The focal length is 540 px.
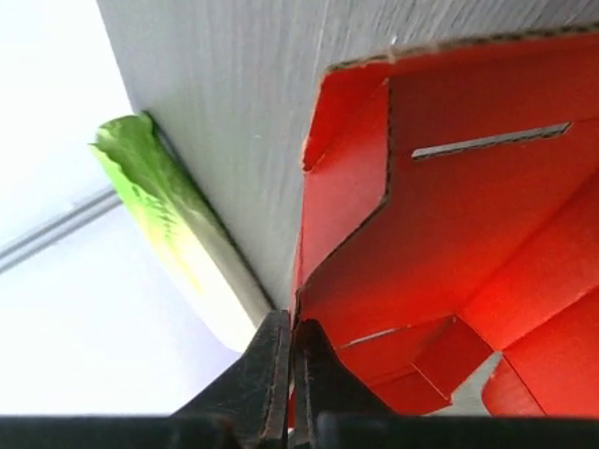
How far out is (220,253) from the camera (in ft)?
1.915

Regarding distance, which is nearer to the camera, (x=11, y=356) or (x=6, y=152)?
(x=6, y=152)

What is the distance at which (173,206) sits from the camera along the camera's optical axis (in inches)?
22.56

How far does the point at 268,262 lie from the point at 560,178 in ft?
1.312

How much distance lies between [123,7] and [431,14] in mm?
362

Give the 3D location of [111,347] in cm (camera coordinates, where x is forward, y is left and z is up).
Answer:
(83.8, 29.9, -19.6)

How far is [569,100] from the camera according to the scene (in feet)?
0.326

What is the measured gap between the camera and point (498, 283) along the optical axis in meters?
0.178

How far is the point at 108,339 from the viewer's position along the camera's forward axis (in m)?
0.842

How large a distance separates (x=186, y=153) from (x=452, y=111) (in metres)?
0.490

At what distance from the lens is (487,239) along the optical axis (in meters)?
0.150

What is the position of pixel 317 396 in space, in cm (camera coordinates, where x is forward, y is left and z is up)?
(8.5, -0.3, -2.8)

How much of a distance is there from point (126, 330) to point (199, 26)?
2.098 ft

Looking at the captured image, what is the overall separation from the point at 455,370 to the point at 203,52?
0.803 ft

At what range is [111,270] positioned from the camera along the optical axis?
87.5cm

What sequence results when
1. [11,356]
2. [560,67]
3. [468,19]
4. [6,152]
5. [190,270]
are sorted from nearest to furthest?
1. [560,67]
2. [468,19]
3. [190,270]
4. [6,152]
5. [11,356]

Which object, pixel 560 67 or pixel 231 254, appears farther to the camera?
pixel 231 254

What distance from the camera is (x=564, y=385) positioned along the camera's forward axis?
0.561 ft

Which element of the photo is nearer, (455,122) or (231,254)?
(455,122)

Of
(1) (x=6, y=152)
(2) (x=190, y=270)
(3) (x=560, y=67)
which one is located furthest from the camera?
(1) (x=6, y=152)

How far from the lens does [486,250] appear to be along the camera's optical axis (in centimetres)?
15.6

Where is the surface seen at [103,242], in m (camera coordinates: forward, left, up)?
(0.886, 0.325, -0.030)

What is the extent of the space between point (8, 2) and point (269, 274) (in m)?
0.349
